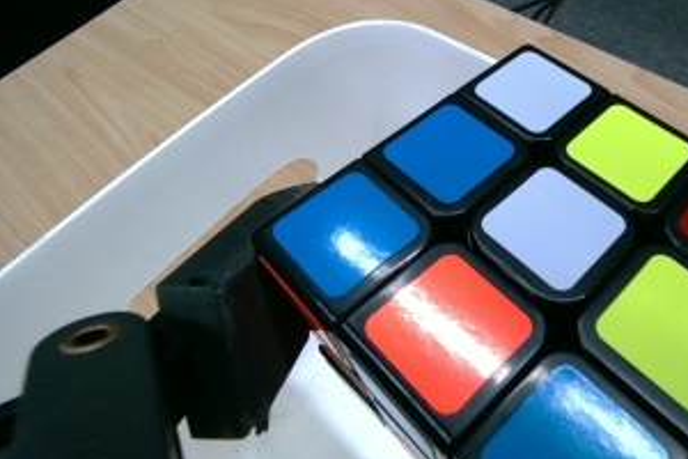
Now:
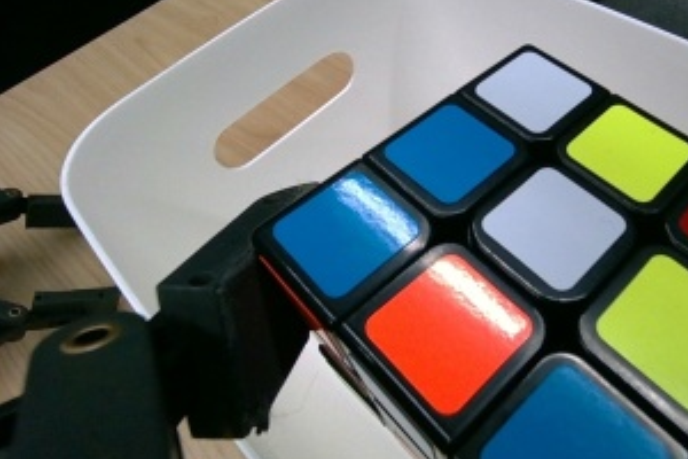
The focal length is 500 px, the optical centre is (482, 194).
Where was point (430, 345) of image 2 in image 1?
moved
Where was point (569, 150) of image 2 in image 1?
moved
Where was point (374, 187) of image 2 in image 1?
moved
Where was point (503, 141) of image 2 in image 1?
moved
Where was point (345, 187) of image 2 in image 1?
moved
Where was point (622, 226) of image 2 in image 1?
moved
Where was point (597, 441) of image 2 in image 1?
on the gripper
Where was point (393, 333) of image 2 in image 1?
moved
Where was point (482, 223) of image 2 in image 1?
moved
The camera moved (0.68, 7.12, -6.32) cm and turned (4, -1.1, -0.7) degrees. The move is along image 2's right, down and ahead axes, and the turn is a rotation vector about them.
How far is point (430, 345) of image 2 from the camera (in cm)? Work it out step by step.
In image 1: it moved, so can't triangulate
Estimated depth ≈ 6.4 cm
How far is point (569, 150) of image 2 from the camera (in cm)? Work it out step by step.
In image 1: it moved, so can't triangulate
Estimated depth ≈ 8.1 cm
